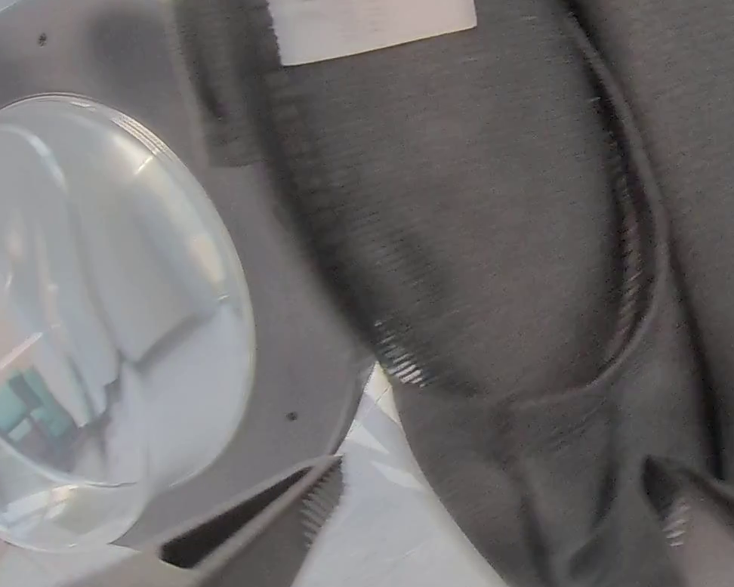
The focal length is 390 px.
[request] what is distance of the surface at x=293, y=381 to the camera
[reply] Its depth is about 28.1 centimetres.
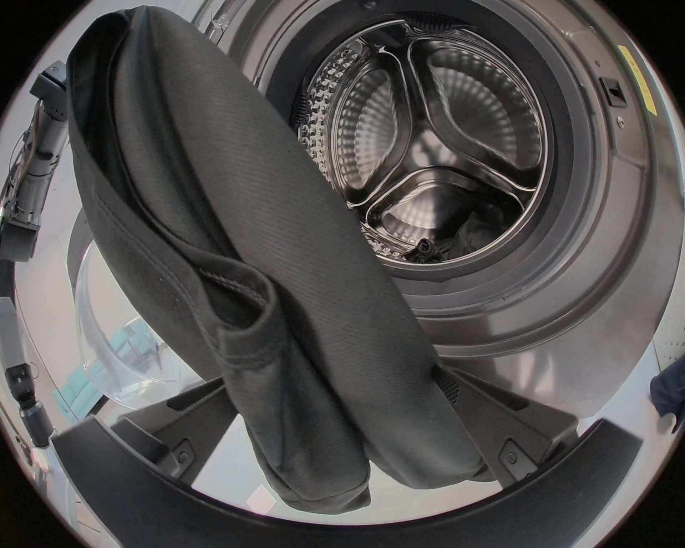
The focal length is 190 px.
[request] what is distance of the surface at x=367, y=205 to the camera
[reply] Its depth is about 47.8 centimetres.
